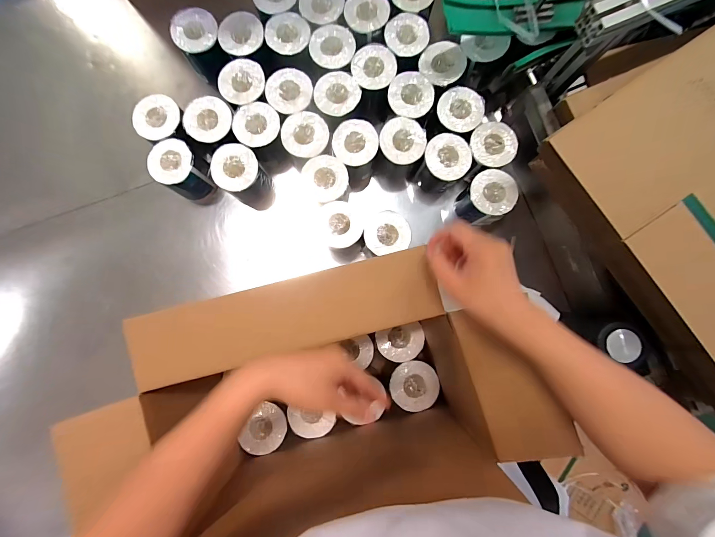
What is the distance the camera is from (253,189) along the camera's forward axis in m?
0.66

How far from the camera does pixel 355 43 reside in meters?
0.65

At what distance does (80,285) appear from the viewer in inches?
30.19

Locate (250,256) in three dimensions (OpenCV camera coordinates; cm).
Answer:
(-24.6, -2.7, 74.1)

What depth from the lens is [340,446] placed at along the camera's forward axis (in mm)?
567

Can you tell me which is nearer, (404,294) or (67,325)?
(404,294)

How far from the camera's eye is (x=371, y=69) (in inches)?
25.38

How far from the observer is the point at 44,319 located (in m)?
0.77

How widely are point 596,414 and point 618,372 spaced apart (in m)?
0.05

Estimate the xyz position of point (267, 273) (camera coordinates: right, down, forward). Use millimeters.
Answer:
(-207, 12, 741)

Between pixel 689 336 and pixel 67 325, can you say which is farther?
pixel 67 325

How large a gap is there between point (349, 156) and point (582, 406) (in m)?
0.54

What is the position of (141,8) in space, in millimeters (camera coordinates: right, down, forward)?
(-532, -640, 791)

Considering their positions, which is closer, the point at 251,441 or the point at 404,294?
the point at 404,294

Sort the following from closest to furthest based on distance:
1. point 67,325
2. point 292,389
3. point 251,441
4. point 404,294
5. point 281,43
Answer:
1. point 292,389
2. point 404,294
3. point 251,441
4. point 281,43
5. point 67,325

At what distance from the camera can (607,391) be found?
30.7 cm

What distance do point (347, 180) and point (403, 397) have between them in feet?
1.41

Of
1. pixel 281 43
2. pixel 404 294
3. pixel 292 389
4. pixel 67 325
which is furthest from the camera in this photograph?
pixel 67 325

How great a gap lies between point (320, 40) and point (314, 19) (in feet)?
0.15

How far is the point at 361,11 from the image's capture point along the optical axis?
0.65 metres

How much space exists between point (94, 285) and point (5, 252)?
0.20m

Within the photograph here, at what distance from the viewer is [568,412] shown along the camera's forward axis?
336mm

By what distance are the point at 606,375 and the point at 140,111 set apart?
85.7 centimetres
